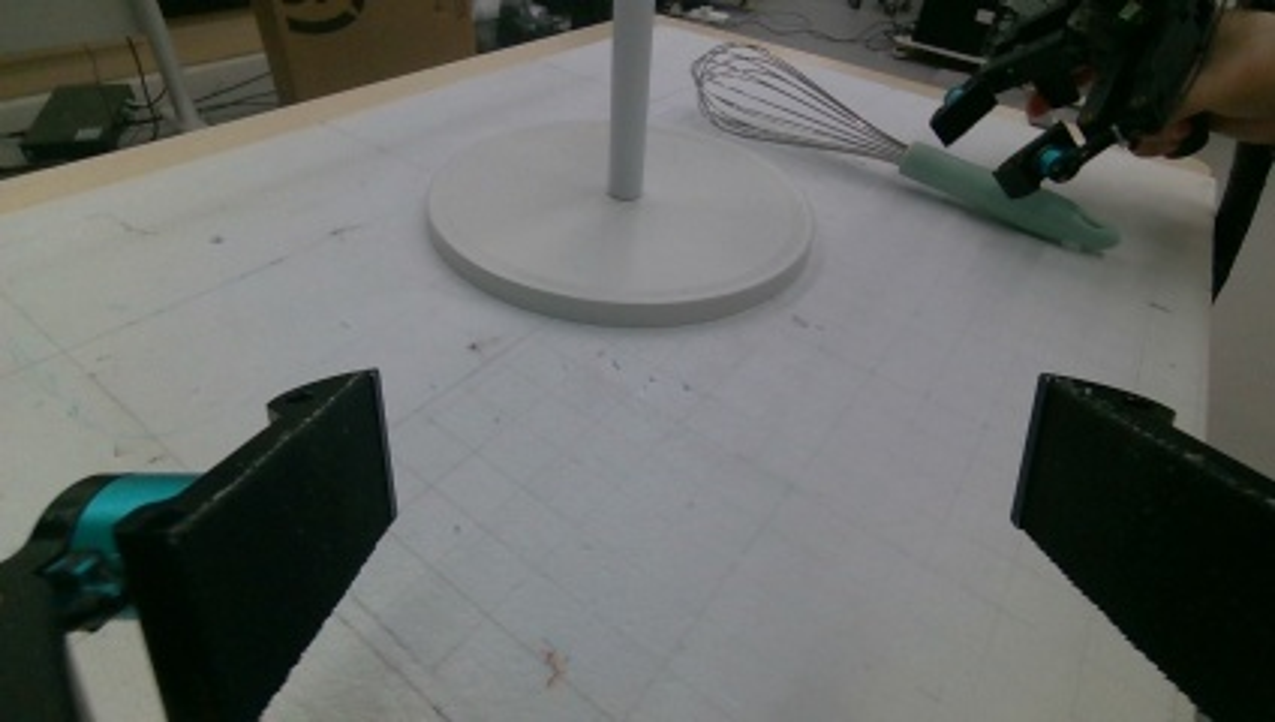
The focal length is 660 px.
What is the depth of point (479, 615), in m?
0.182
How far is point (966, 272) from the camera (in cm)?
35.1
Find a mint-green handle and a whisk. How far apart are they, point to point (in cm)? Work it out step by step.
Mint-green handle: pixel (1041, 215), depth ~ 37.7 cm
Whisk: pixel (762, 100), depth ~ 53.0 cm
Difference across the image ~ 18.4 cm
Depth difference = 53.0 - 37.7 = 15.3 cm
Distance = sqrt(difference across the image**2 + depth difference**2) = sqrt(18.4**2 + 15.3**2) = 23.9 cm
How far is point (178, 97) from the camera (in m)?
1.711
